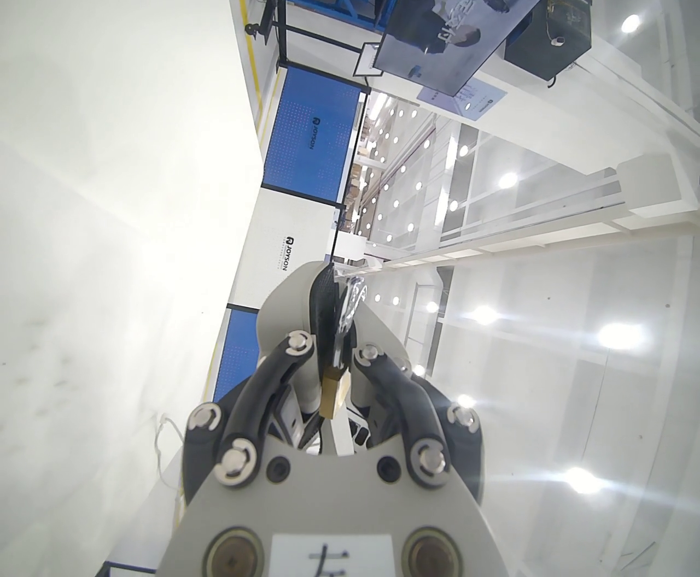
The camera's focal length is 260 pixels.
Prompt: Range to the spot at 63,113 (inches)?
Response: 4.3

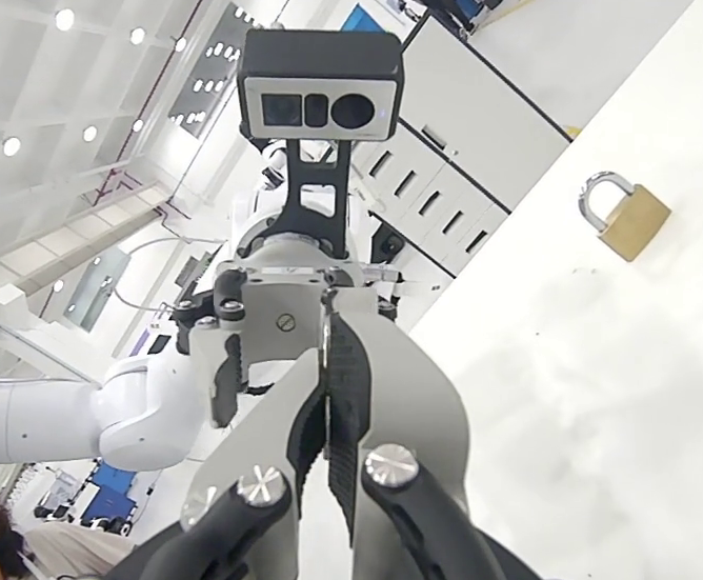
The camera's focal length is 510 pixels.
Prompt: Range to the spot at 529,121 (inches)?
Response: 87.2

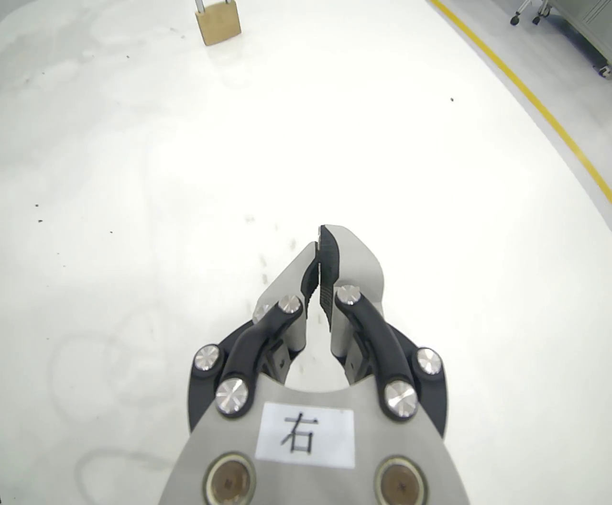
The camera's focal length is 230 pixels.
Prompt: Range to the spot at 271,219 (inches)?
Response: 7.7

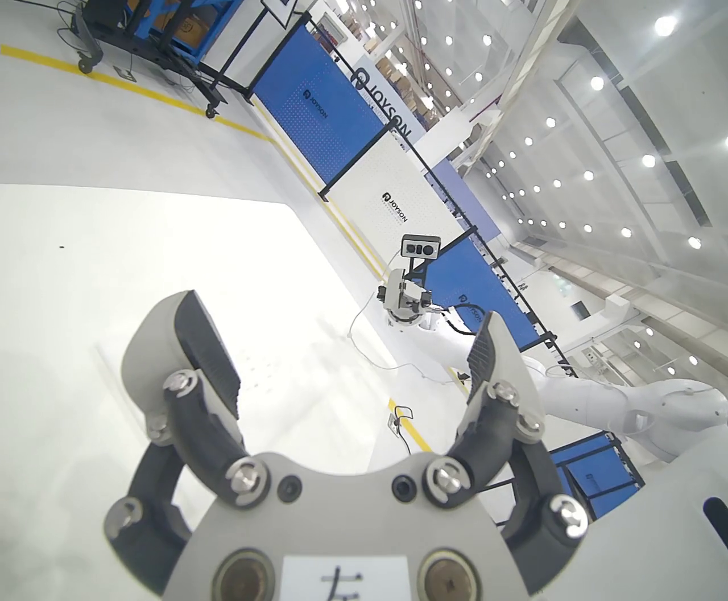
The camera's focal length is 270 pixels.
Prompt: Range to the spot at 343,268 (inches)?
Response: 103.2

